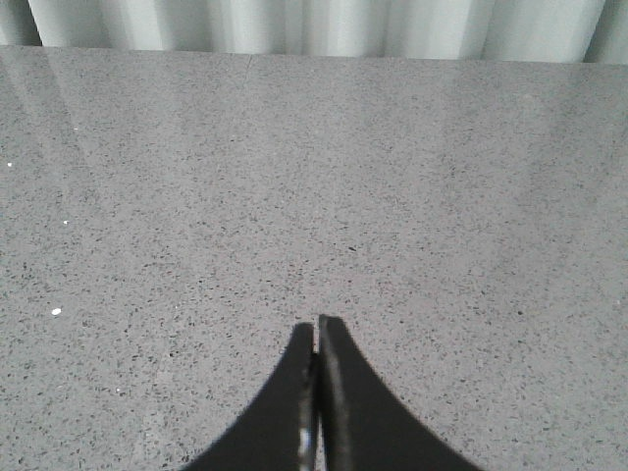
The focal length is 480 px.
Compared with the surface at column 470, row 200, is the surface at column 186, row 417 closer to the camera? Yes.
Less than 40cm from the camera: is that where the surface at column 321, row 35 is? No.
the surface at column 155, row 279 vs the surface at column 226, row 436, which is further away The surface at column 155, row 279.
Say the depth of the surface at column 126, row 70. 59.5cm.
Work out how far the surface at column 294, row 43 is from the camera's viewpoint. 65.5cm.
